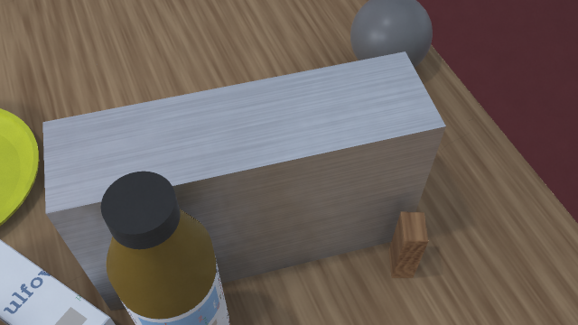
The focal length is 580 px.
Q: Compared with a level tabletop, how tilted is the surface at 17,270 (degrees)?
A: Around 0°
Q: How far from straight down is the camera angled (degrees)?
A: Around 35°
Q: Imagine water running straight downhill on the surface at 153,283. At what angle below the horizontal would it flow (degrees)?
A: Around 69°
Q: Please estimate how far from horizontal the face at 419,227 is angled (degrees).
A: Around 0°
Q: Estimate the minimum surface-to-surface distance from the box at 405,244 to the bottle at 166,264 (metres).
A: Around 0.111 m
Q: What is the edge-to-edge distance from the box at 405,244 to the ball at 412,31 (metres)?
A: Around 0.147 m
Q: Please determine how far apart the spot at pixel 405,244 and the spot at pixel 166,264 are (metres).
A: Around 0.158 m
